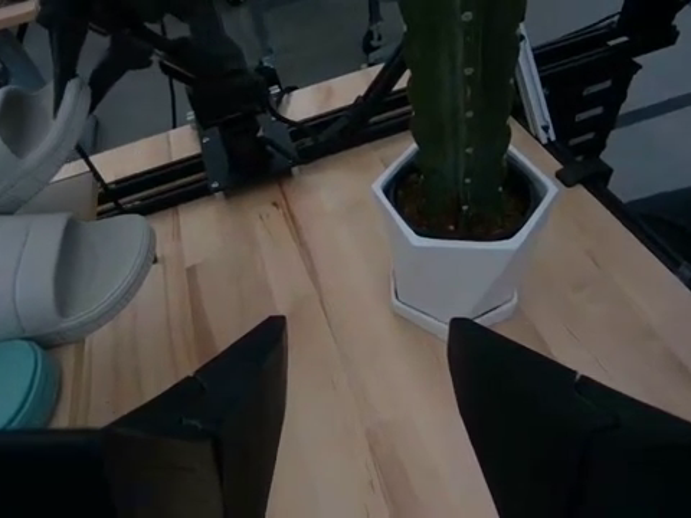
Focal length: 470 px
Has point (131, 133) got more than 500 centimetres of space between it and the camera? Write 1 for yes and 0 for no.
0

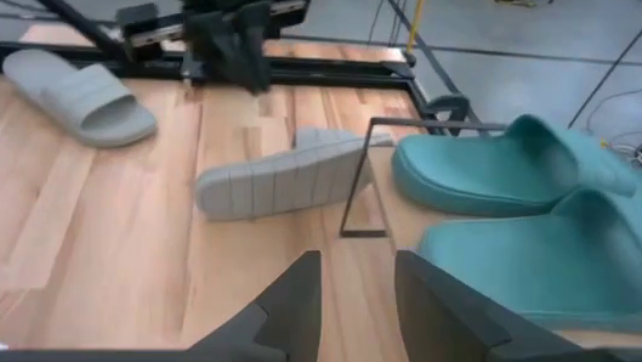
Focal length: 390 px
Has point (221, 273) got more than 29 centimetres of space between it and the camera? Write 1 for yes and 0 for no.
1

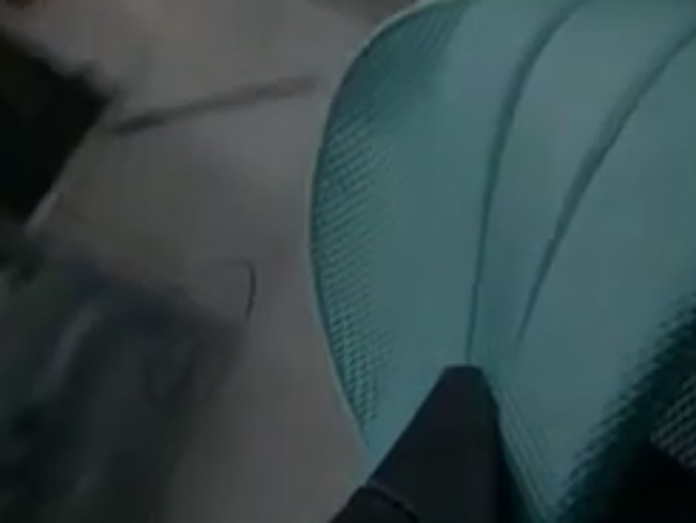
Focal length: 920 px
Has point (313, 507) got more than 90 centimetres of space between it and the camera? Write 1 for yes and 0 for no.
1

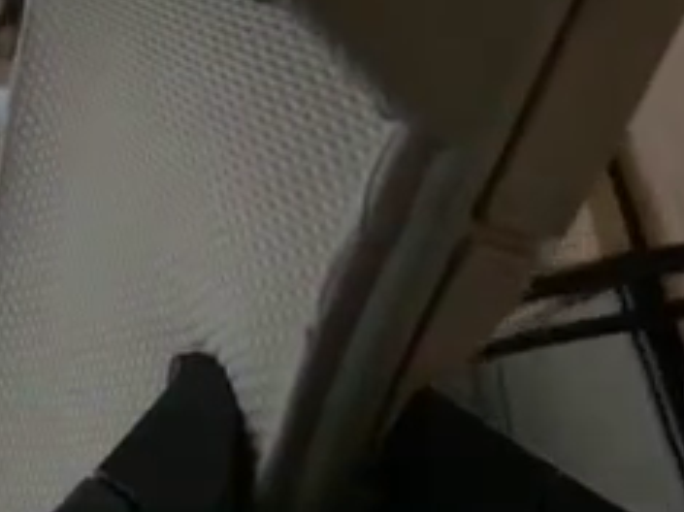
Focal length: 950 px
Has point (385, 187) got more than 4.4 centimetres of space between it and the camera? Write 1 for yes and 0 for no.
1

